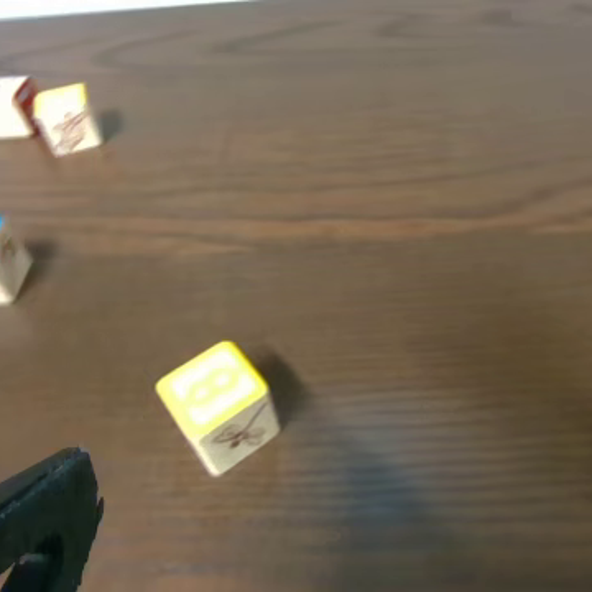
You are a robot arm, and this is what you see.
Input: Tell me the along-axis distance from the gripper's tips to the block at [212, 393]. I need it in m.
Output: 0.080 m.
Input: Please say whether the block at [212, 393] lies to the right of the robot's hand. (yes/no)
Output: No.
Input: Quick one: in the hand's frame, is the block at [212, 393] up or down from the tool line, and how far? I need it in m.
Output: 0.036 m down.
